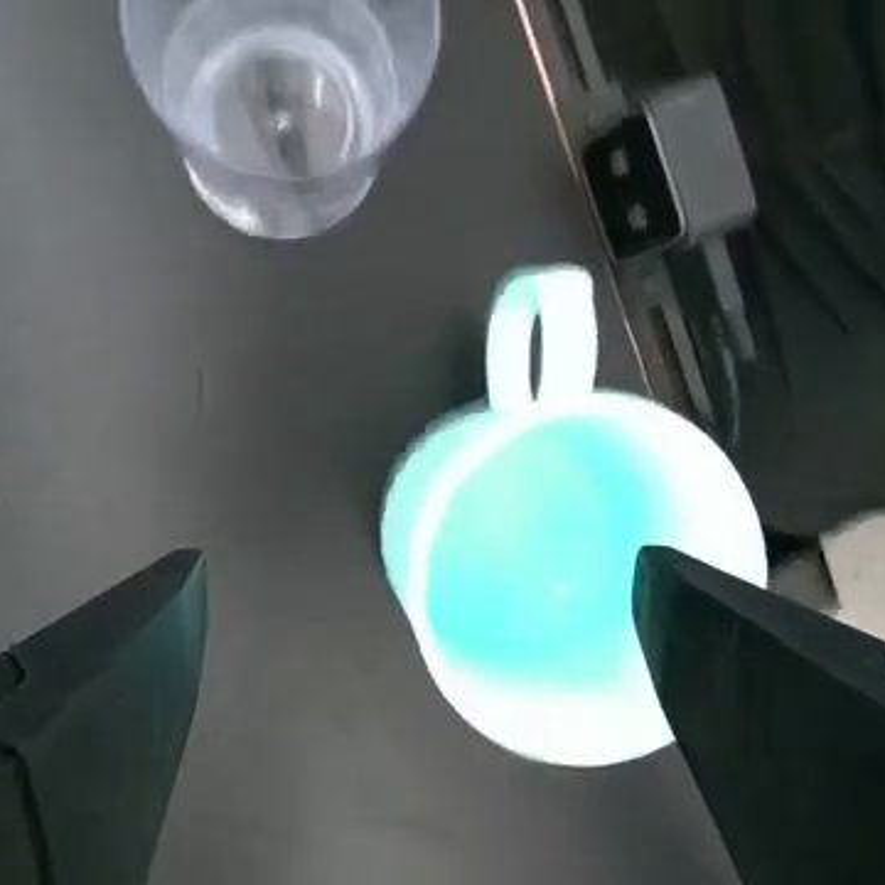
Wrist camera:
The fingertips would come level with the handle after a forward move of 11 cm.
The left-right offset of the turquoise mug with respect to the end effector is 6 cm right.
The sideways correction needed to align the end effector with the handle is 4 cm right.
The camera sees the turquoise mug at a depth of 28 cm.
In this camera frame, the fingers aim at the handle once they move up.
